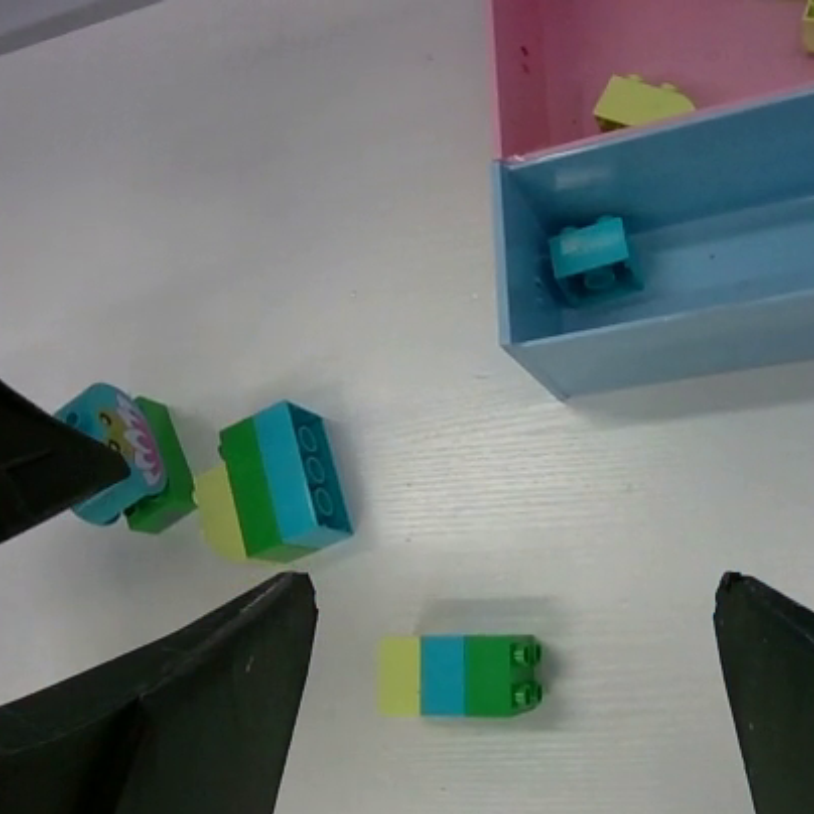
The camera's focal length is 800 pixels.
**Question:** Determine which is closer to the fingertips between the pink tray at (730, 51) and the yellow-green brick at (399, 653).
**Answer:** The yellow-green brick

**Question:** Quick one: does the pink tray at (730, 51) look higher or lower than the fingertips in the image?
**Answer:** Higher

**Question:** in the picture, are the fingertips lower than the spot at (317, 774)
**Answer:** No

